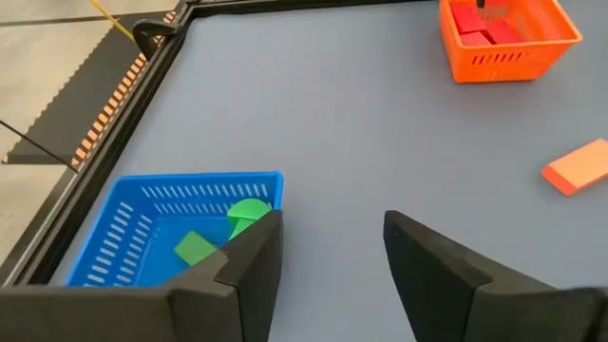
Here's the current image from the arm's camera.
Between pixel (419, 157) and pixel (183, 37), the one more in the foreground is pixel (419, 157).
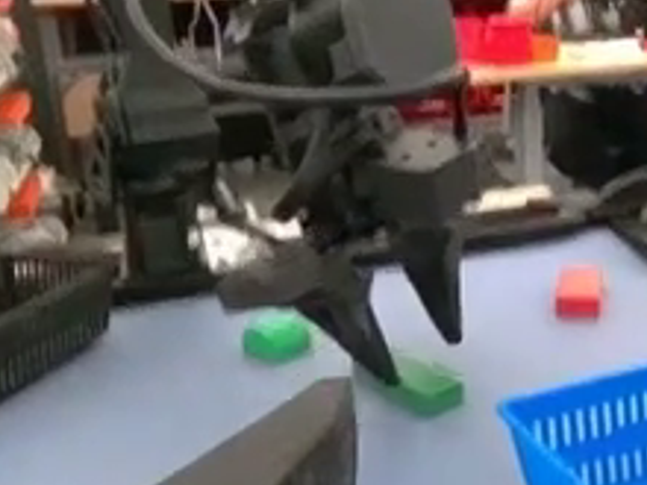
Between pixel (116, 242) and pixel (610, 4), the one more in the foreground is pixel (116, 242).
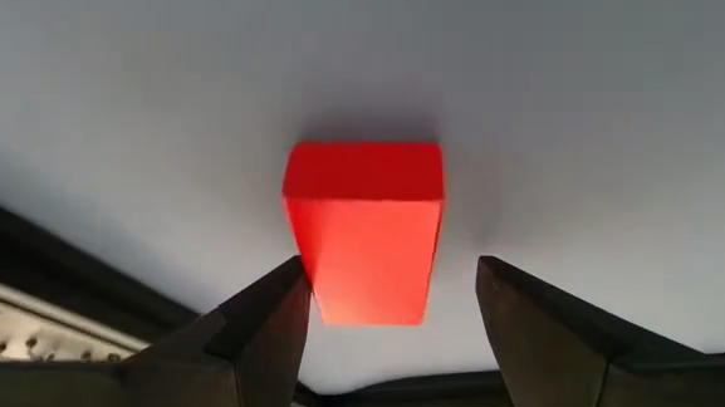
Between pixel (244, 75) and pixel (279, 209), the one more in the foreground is pixel (244, 75).
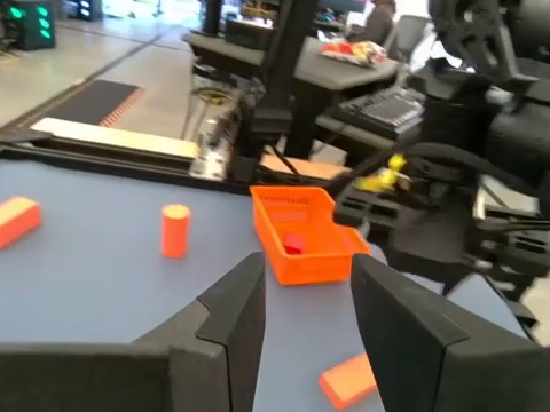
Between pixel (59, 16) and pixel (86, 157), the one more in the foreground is pixel (86, 157).
